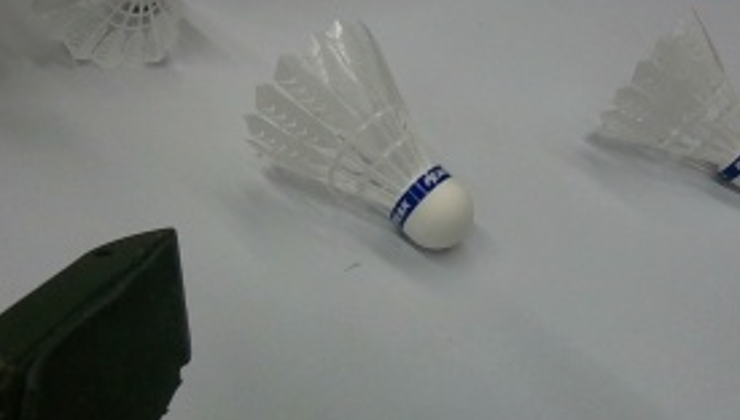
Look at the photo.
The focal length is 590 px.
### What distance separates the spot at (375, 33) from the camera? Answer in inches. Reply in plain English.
In camera coordinates, the spot at (375, 33) has a depth of 12.7in.

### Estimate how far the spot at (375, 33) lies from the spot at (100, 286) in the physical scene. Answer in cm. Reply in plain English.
The 3D distance between the spot at (100, 286) and the spot at (375, 33) comes to 27.1cm.

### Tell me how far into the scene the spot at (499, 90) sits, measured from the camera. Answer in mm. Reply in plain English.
Along the camera's viewing axis, the spot at (499, 90) is 288mm out.

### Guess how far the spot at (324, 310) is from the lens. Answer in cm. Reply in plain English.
Looking through the camera, the spot at (324, 310) is about 18.8cm away.

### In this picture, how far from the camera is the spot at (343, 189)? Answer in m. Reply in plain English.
The spot at (343, 189) appears at a camera distance of 0.217m.

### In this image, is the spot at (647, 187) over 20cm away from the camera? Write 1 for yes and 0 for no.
1

